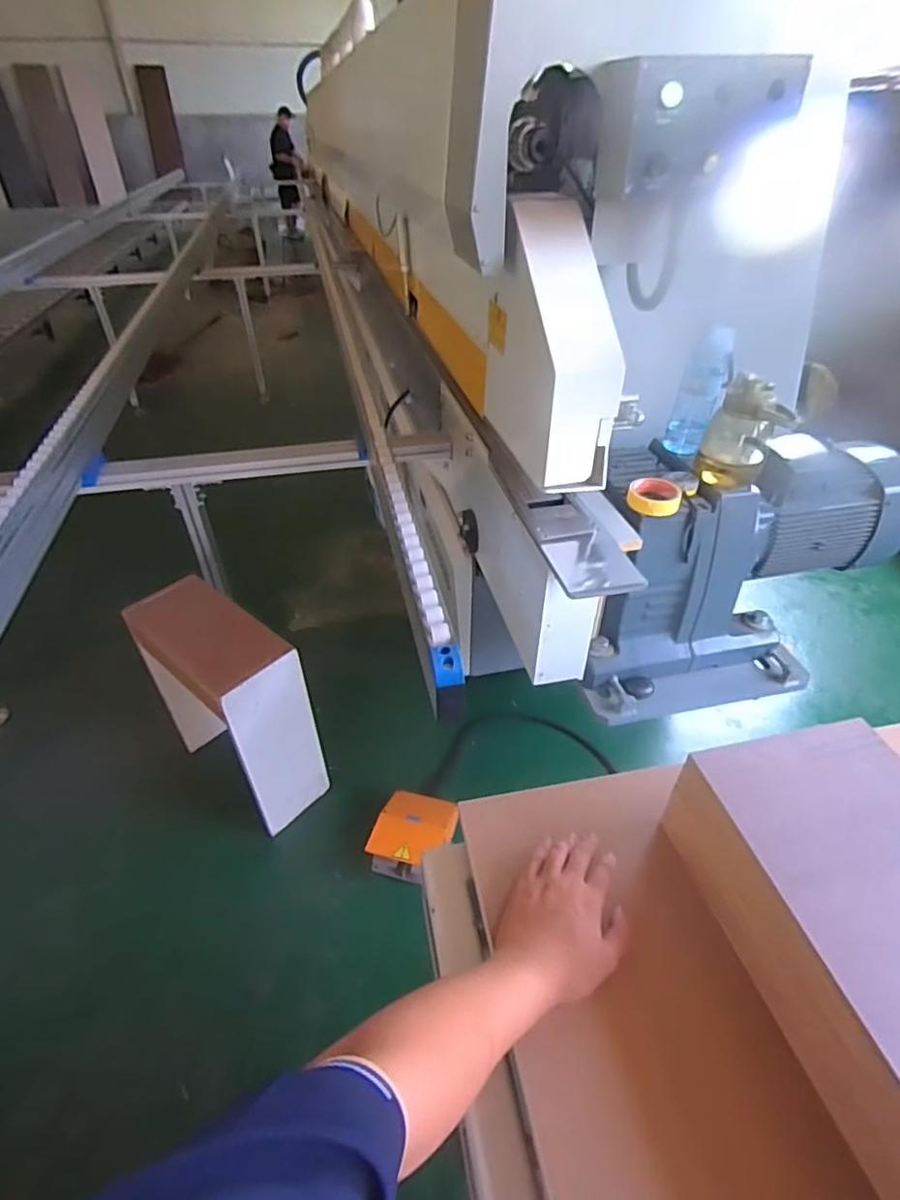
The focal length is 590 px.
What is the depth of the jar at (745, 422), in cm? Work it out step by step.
Edge pixels: (771, 383), (718, 485)
Physical size ≈ 20.3 cm
Size in pixels = √((771 - 718)² + (485 - 383)²) = 115 px
Depth = focal length · physical size / size in pixels = 590 · 20.3 / 115 = 104.1 cm
